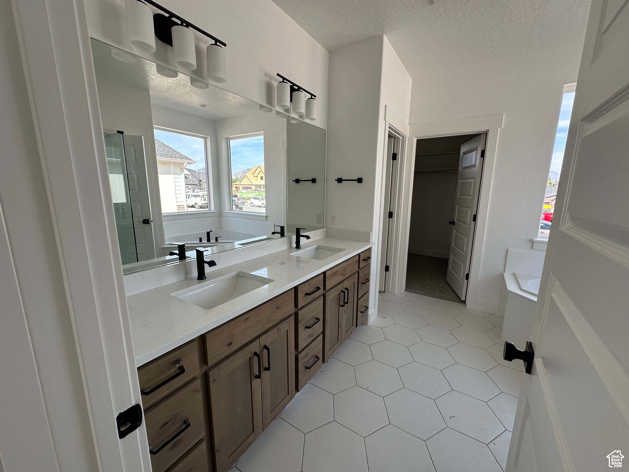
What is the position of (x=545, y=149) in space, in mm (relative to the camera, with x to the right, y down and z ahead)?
(2303, -861, 2561)

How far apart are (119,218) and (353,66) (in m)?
2.31

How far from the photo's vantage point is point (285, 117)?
6.89 feet

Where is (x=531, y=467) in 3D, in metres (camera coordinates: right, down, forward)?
(0.53, 0.56, 0.62)

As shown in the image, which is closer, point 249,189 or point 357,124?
point 249,189

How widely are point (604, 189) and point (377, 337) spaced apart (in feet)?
7.60

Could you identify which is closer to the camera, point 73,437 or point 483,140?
point 73,437

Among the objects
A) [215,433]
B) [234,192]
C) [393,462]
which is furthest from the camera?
[234,192]

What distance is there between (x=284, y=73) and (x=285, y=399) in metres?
2.30

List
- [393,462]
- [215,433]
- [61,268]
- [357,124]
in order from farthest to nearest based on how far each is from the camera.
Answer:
[357,124], [393,462], [215,433], [61,268]

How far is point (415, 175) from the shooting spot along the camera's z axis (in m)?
5.21

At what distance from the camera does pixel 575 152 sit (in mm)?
600

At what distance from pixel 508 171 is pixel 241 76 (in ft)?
9.13

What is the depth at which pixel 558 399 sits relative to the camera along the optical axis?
511 mm

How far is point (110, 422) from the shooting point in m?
0.45

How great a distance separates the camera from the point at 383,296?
3.44 meters

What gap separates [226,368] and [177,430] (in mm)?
253

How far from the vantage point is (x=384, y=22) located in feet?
6.67

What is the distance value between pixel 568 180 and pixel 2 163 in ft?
3.43

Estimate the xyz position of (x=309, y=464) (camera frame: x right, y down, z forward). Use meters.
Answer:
(-0.02, 1.19, 1.34)

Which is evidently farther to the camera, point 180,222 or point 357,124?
point 357,124

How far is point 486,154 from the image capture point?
2.80 m

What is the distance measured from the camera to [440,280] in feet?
13.1
